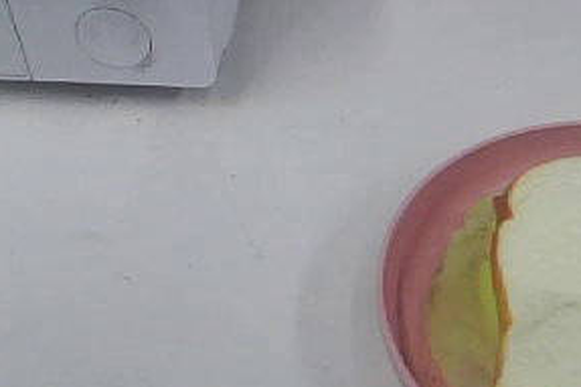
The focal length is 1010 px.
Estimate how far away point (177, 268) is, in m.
0.465
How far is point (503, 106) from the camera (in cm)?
54.5
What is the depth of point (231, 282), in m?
0.461
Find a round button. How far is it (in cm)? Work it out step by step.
Pixel: (112, 37)
Opposite edges: (77, 38), (148, 38)
Size in the image = 148 − 77 = 71 px
Actual size ≈ 3.5 cm
Distance from the camera = focal length × actual size ÷ size in the image = 1010 × 3.5 ÷ 71 = 49.8 cm
